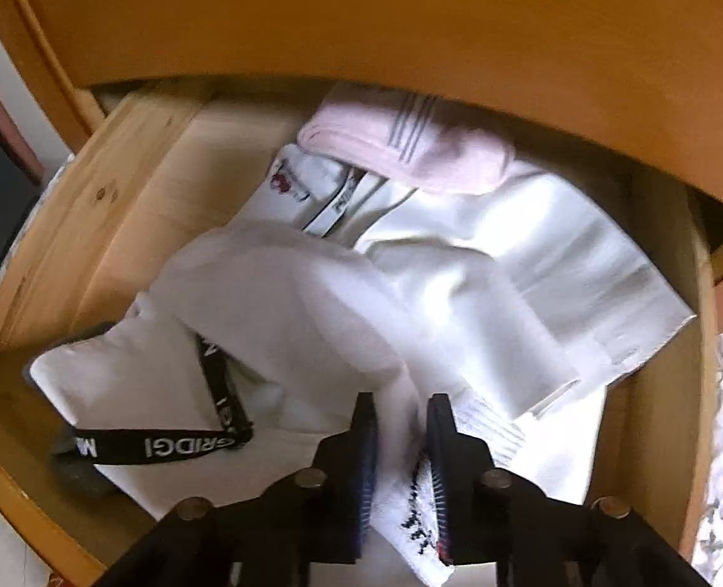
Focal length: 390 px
Q: How far away from the viewer does the point at x=524, y=22 sit?
[A] 14.3 cm [B] 8.5 cm
A: B
Q: Estimate depth: the point at x=693, y=179.
[A] 2.1 cm [B] 10.2 cm [C] 6.0 cm [D] 3.5 cm
A: B
Q: Which is the closer of the two, the point at x=462, y=479 or the point at x=145, y=123?
[A] the point at x=462, y=479 [B] the point at x=145, y=123
A: A
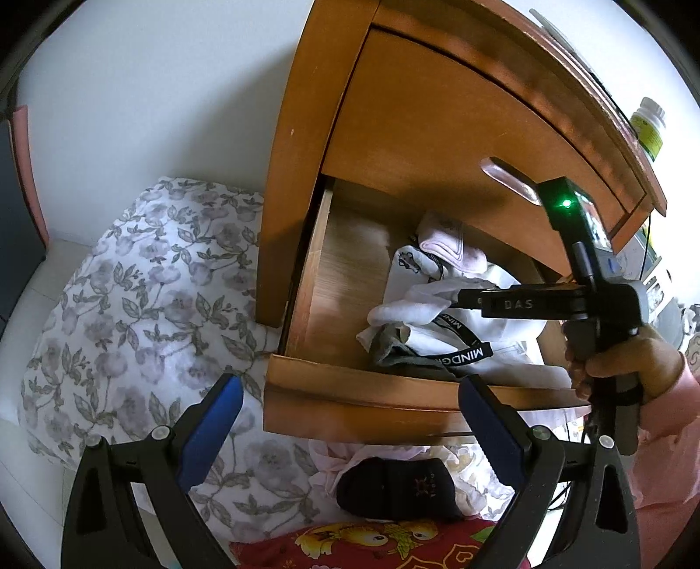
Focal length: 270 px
Q: How far away from the viewer does the point at x=229, y=358 sit?
[A] 13.1 cm [B] 36.4 cm [C] 60.7 cm [D] 21.8 cm
A: B
Q: Estimate depth: the point at x=325, y=189.
[A] 27.3 cm [B] 14.4 cm [C] 51.9 cm [D] 7.6 cm
A: A
Q: Which is the closer of the two, the point at x=512, y=272 or the point at x=432, y=349?
[A] the point at x=432, y=349 [B] the point at x=512, y=272
A: A
